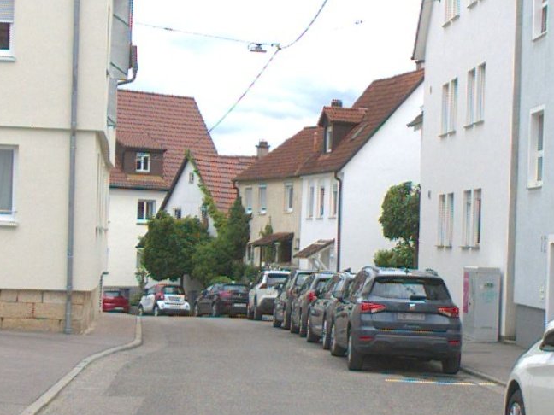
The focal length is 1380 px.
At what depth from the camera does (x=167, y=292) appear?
65.5 metres

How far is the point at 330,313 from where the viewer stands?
2622 cm

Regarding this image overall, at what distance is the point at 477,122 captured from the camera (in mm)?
32506

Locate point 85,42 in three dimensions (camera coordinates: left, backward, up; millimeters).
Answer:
(3706, -26657, 3036)

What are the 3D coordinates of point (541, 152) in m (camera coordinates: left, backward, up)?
(-5.19, -27.21, 1.02)

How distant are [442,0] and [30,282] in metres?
15.7

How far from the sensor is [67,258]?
26.6m

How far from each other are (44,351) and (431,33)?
66.2 feet

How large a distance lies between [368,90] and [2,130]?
38.9m

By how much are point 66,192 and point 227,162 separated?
49.0 m

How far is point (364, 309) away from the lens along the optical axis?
68.6ft

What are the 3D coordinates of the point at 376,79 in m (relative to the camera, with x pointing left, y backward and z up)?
(-4.61, -64.09, 5.60)

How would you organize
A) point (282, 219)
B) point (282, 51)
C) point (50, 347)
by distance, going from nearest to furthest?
point (50, 347) < point (282, 51) < point (282, 219)

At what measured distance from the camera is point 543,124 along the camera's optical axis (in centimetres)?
2725

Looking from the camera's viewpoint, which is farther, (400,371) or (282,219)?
(282,219)

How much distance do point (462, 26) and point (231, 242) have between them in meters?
35.1

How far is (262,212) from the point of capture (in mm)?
66893

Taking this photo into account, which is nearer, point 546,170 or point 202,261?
point 546,170

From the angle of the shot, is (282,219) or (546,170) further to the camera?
(282,219)

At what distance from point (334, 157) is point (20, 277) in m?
33.8

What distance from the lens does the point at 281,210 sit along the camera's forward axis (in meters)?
64.6

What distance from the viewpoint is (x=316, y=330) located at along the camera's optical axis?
28367mm

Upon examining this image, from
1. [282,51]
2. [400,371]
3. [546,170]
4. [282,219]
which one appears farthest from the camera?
[282,219]
